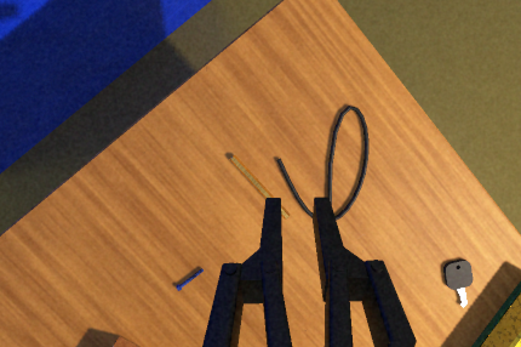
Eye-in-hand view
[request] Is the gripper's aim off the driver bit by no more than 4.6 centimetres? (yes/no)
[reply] no
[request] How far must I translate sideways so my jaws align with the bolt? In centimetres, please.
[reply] 9.4 centimetres left
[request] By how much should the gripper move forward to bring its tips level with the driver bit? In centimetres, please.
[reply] 8.8 centimetres
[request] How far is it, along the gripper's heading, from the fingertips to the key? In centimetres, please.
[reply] 5.1 centimetres
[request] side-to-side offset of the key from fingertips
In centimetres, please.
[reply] 15.8 centimetres right
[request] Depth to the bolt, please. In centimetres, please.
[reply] 26.7 centimetres
